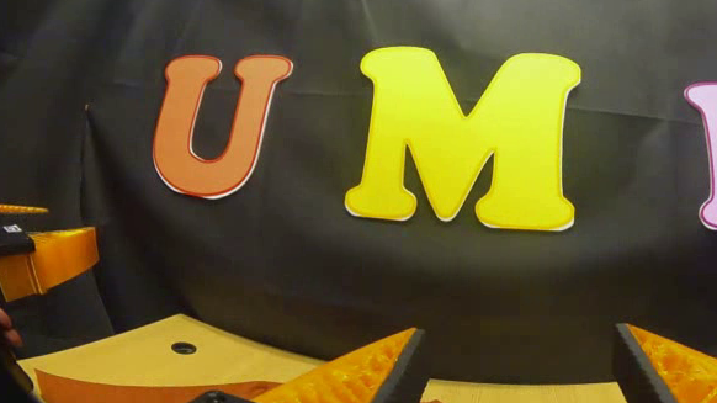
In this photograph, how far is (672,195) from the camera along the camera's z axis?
0.49 m

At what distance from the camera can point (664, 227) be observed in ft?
1.61

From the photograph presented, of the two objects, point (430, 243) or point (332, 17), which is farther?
point (332, 17)

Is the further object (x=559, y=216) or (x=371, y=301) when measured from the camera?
(x=371, y=301)

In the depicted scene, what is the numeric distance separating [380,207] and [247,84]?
15.13 inches

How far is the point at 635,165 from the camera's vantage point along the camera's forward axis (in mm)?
513

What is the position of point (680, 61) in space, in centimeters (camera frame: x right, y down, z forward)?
(56.0, -29.0, 49.1)

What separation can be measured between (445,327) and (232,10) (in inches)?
32.73

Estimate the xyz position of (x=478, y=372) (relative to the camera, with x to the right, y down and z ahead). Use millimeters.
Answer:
(187, 362, 647)

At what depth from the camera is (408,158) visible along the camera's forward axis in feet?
2.06

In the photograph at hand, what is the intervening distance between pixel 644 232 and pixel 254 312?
749 mm

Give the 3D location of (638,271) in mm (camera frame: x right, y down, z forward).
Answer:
(436, 146, 513)

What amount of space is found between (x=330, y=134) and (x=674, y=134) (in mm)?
594

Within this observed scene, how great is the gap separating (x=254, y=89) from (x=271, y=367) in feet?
1.94

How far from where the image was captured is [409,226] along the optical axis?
626 millimetres

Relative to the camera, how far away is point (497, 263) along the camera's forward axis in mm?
582

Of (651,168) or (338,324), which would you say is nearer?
(651,168)

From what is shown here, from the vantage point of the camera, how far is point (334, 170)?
0.67 metres

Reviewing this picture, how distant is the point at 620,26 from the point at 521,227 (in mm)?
464

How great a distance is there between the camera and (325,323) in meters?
0.71

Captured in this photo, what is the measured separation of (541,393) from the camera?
591 millimetres
